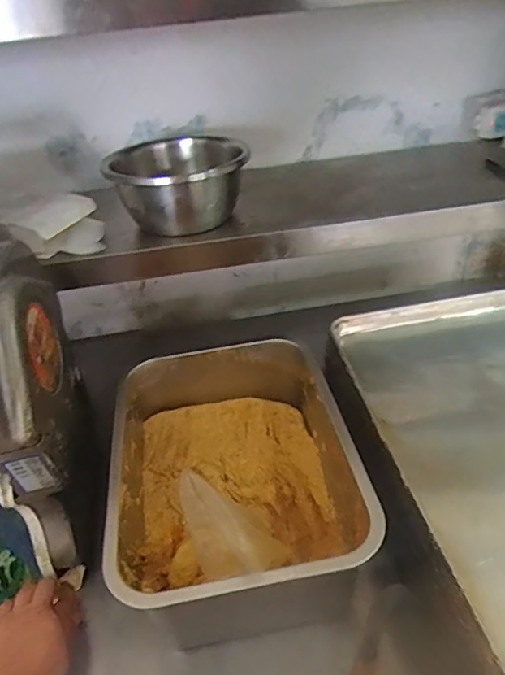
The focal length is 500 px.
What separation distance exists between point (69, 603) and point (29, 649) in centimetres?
7.4

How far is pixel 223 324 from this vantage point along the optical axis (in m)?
1.08

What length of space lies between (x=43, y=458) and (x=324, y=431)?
0.32m

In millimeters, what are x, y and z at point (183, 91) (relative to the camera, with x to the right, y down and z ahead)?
(-141, -507, 1030)

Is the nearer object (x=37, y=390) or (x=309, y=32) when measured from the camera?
(x=37, y=390)

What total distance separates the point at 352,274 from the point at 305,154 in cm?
26.7

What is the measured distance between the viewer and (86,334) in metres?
1.04

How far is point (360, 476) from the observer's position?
51.5 cm

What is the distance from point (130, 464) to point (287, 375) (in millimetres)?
263

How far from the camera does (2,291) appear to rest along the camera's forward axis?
18.16 inches

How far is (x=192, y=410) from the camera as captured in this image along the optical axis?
72.2 cm

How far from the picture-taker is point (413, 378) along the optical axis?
2.279 ft

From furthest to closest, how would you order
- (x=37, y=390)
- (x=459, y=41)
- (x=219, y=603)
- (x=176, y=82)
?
(x=176, y=82), (x=459, y=41), (x=219, y=603), (x=37, y=390)

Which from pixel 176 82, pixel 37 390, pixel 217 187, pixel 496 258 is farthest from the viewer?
pixel 496 258

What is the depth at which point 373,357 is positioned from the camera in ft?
2.37

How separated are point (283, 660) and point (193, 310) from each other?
0.68 m

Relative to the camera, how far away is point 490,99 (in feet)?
2.90

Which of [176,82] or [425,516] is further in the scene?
[176,82]

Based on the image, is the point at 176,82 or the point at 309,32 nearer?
the point at 309,32

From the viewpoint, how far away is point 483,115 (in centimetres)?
88.8

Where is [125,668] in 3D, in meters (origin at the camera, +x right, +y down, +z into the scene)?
(-0.134, 0.348, 0.527)

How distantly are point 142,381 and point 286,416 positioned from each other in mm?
211

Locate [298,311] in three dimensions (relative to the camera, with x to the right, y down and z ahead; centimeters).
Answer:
(10.0, -5.6, 109.0)
